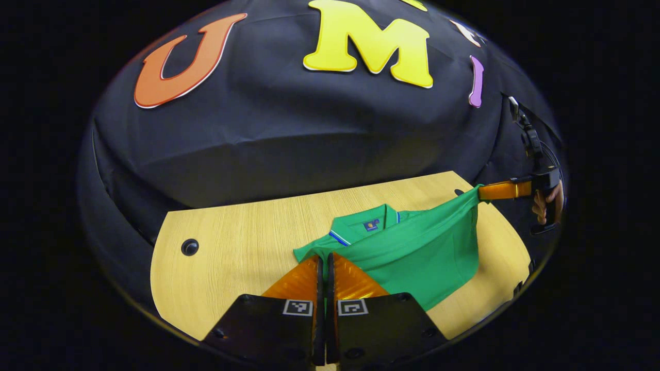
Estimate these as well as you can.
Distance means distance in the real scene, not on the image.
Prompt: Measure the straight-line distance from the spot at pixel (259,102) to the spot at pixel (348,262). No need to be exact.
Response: ~13 inches

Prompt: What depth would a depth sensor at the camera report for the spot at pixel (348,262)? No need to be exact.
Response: ~5 inches

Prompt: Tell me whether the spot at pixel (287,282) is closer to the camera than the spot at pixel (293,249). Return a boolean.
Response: True

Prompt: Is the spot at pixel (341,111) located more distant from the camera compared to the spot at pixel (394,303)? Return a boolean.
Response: True

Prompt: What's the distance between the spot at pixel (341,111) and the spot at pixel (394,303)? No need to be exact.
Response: ~14 inches

